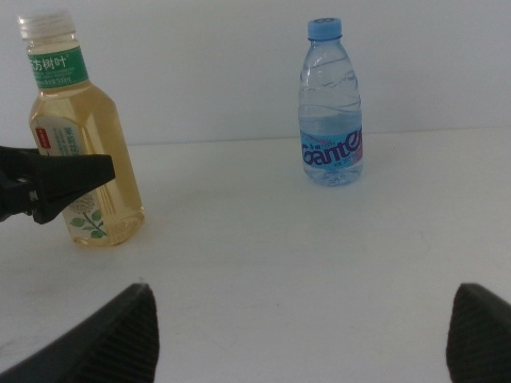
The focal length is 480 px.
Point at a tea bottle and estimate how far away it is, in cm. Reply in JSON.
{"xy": [81, 150], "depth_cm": 39.9}
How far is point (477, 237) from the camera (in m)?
0.413
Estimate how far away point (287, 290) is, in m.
0.376
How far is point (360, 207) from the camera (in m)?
0.471
